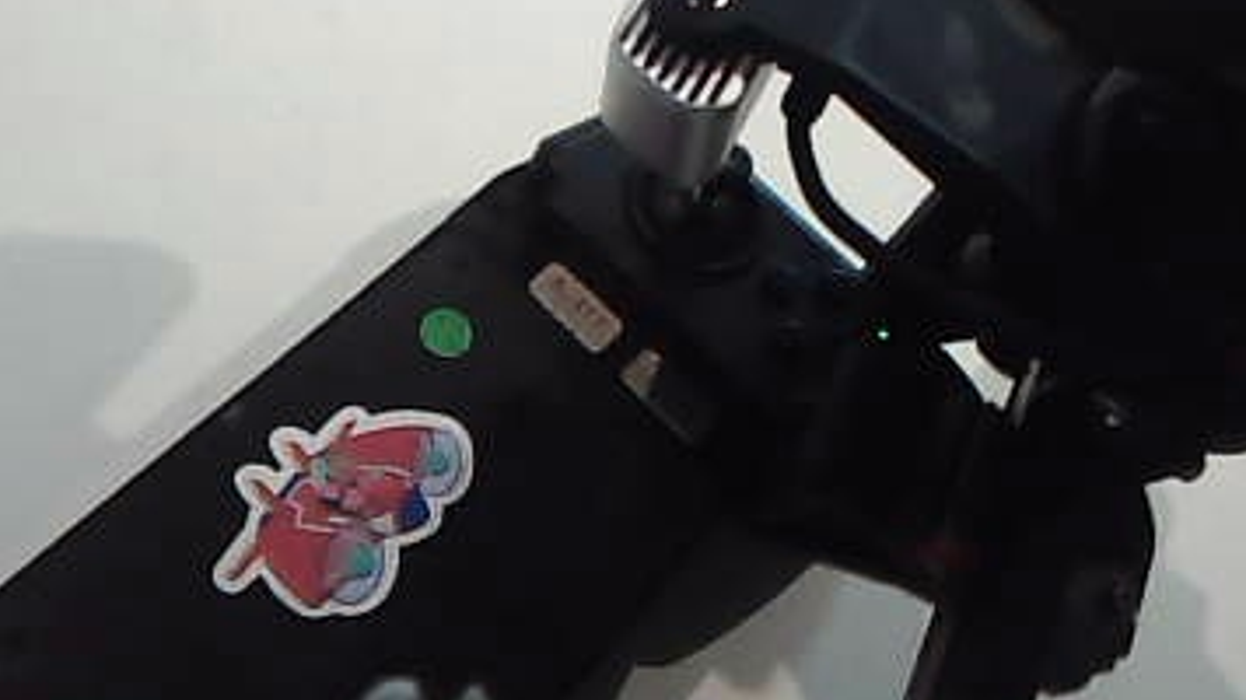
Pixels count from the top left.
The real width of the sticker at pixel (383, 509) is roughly 0.037 meters.
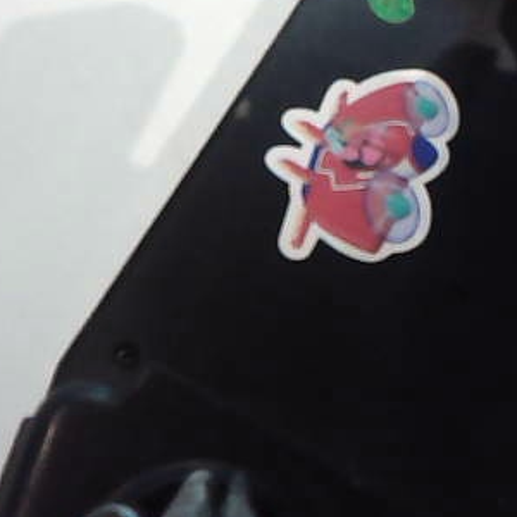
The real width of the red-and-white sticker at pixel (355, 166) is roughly 0.036 meters.
